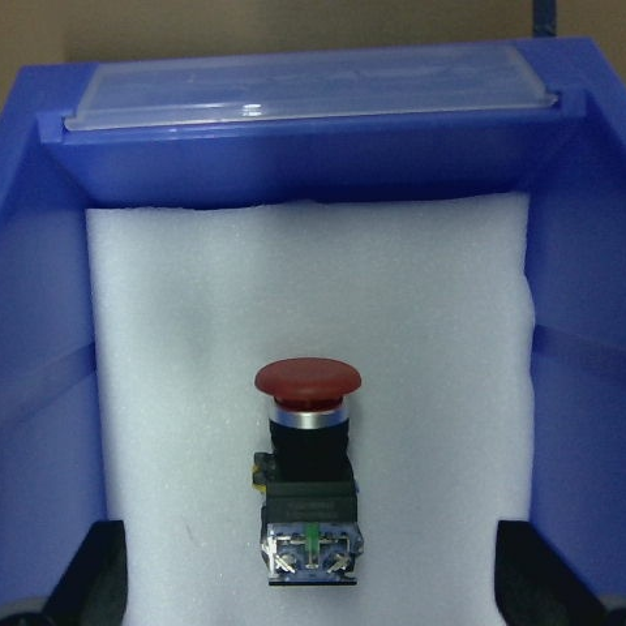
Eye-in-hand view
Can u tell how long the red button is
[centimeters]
About 4 cm
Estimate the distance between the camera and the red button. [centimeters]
About 21 cm
